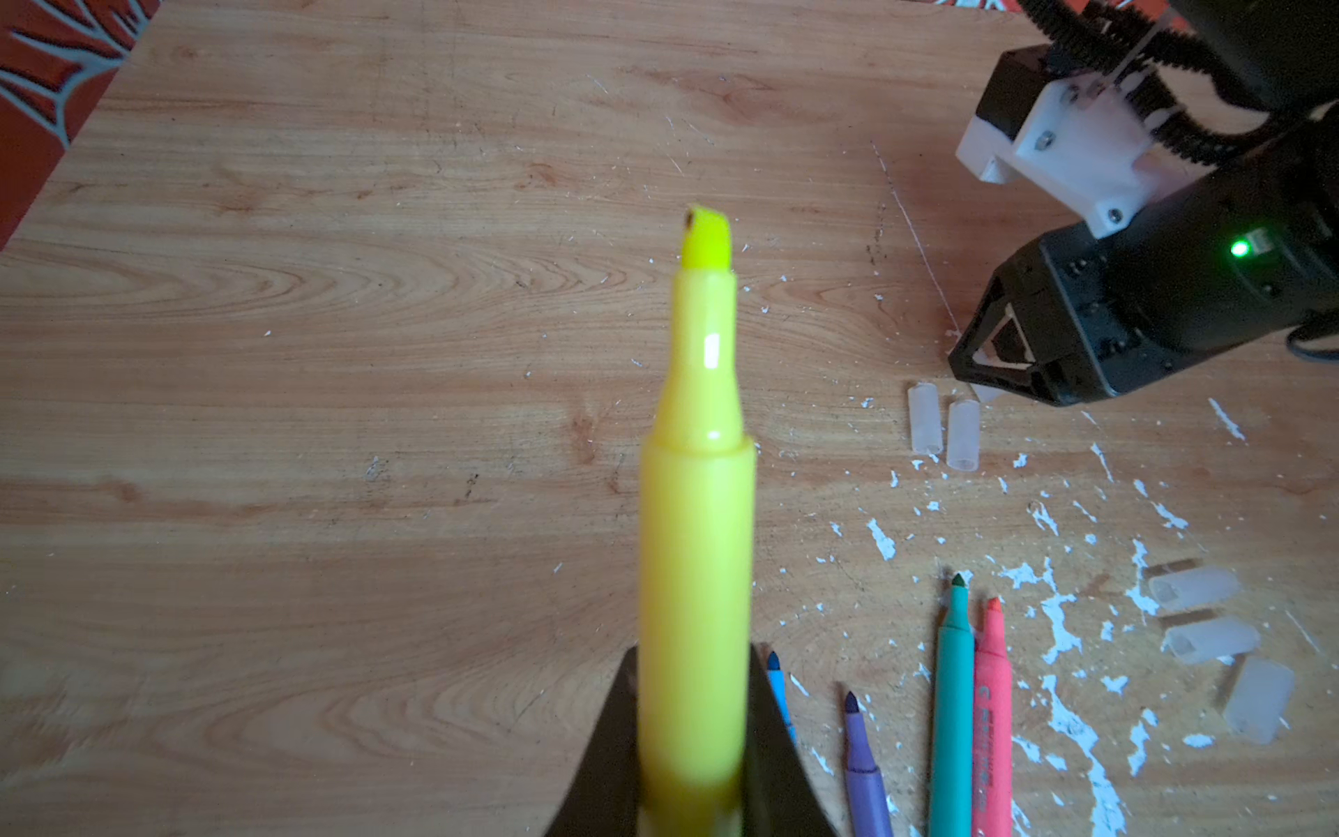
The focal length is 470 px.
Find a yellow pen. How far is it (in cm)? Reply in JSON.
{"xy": [699, 455], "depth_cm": 5.5}
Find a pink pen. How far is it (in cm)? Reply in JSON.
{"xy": [992, 695], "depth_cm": 21.3}
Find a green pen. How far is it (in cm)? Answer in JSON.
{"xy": [950, 745], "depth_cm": 20.5}
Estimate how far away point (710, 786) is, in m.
0.062
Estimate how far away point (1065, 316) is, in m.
0.190
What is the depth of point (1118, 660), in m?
0.236
